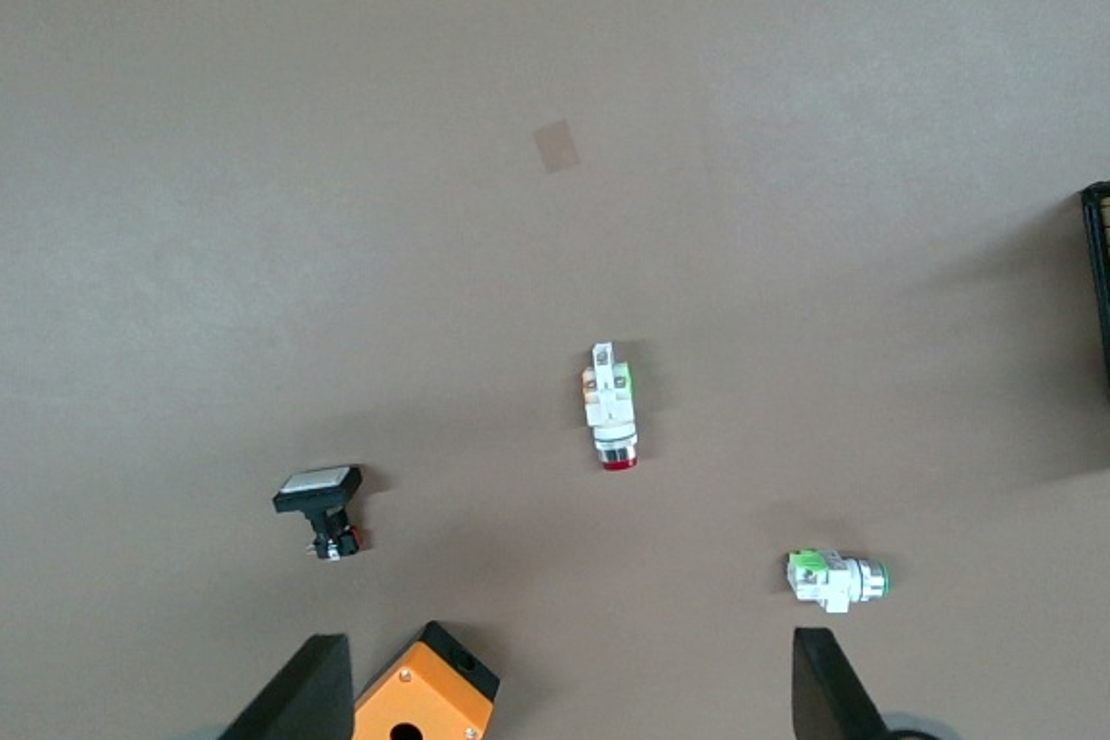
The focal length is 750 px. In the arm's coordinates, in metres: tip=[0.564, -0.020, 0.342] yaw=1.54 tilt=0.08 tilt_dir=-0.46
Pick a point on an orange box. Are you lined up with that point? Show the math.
Orange box: pixel (421, 715)
Spot straight below the gripper: (624, 383)
Offset right in the picture ≈ -0.136 m
Offset up in the picture ≈ -0.212 m
Picture right, in the arm's axes = (cos(yaw), sin(yaw)) = (cos(1.54), sin(1.54)) = (0.031, 1.000)
Picture up, in the arm's axes = (-sin(yaw), cos(yaw)) = (-1.000, 0.031)
Move = offset right × picture right + offset up × picture up = -0.136 × (0.031, 1.000) + (-0.212) × (-1.000, 0.031) = (0.208, -0.143) m
Goal = tip + move = (0.564, -0.020) + (0.208, -0.143) = (0.772, -0.163) m
Length of the move = √(0.208² + (-0.143)²) = 0.252 m
Lined up (within 0.02 m)? 0.252 ≥ 0.02, so no
